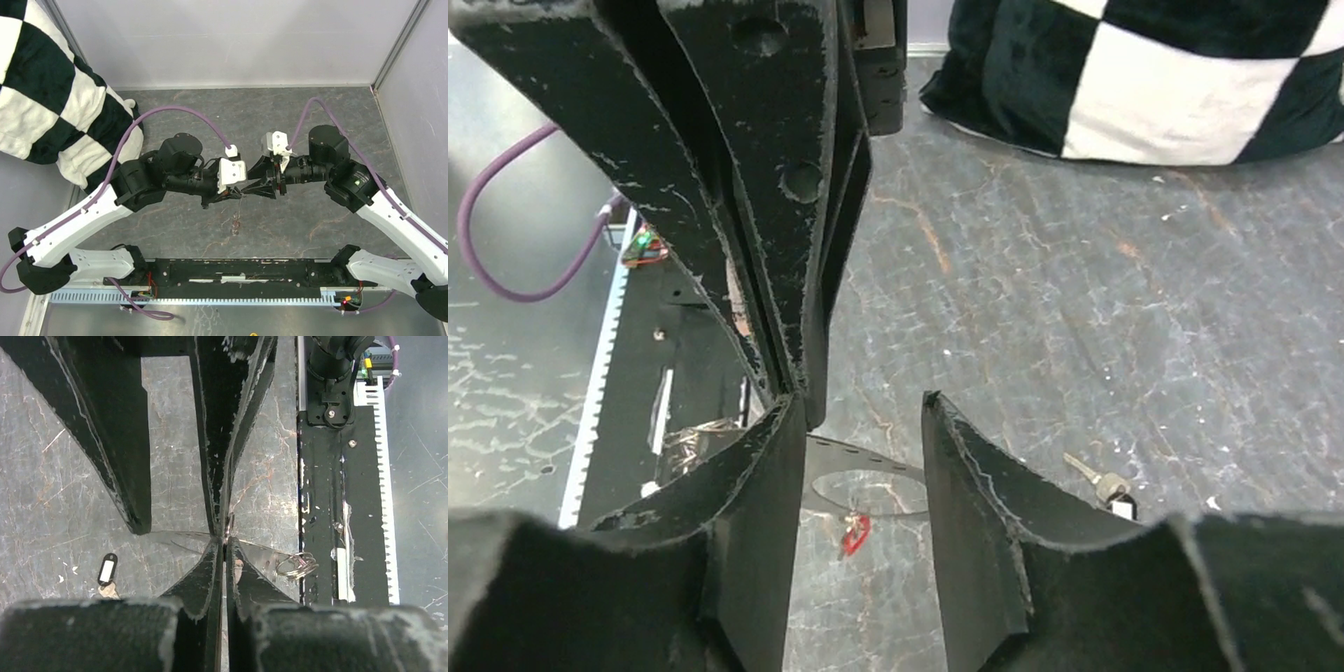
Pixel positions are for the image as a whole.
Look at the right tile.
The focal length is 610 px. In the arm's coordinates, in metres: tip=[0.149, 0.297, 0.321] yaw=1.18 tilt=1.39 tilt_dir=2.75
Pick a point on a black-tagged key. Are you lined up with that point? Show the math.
Black-tagged key: at (1105, 487)
Going straight down, the gripper lands at: (862, 577)
Error right in the image ≈ 0.179 m
Error up in the image ≈ 0.063 m
Image right, in the arm's axes = (cos(yaw), sin(yaw)) = (cos(1.18), sin(1.18)) = (0.381, 0.925)
Image up, in the arm's axes = (-sin(yaw), cos(yaw)) = (-0.925, 0.381)
Move = error right * image right + error up * image up = 0.179 * (0.381, 0.925) + 0.063 * (-0.925, 0.381) = (0.010, 0.190) m
Goal = tip + move = (0.149, 0.297) + (0.010, 0.190) = (0.159, 0.487) m
Distance to move = sqrt(0.010^2 + 0.190^2) = 0.190 m
Lined up (within 0.02 m)? 0.190 >= 0.02, so no
